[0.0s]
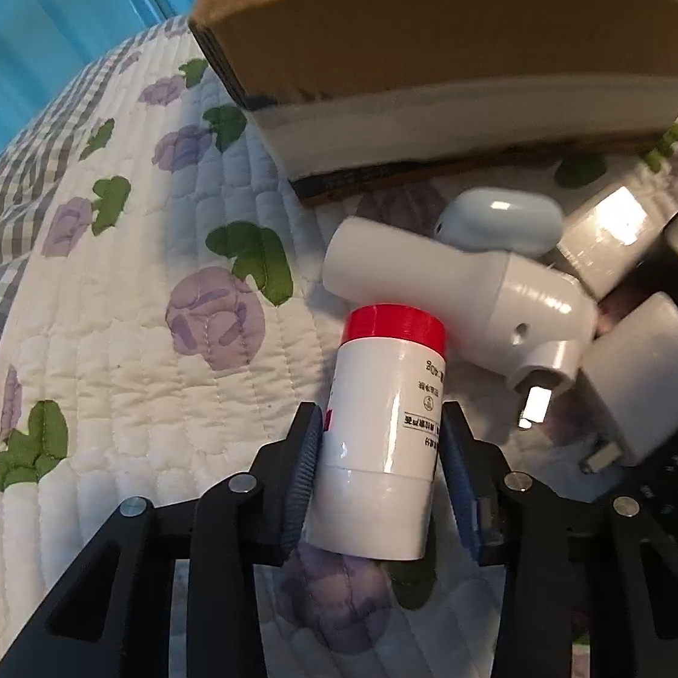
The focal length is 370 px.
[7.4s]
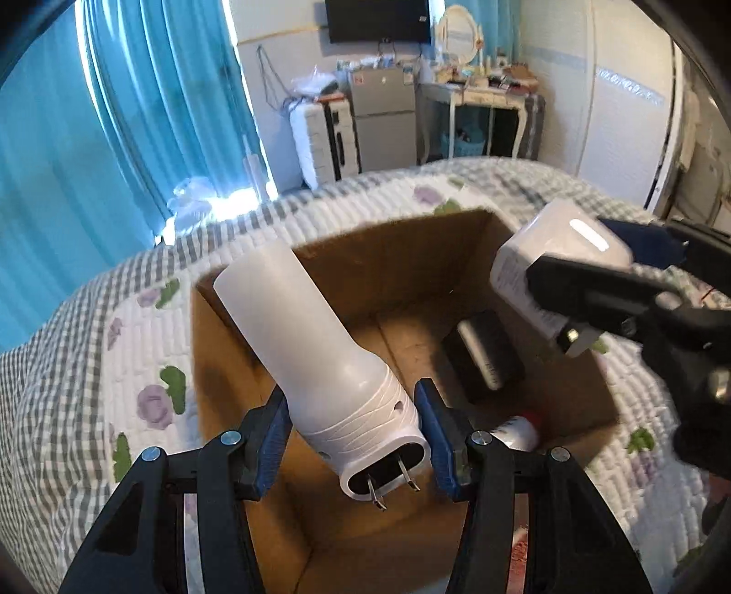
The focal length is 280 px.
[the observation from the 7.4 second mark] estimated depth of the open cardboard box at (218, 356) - 6.0in
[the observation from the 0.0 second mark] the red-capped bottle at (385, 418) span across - 1.3in
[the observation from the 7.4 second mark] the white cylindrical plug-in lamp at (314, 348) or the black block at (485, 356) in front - the white cylindrical plug-in lamp
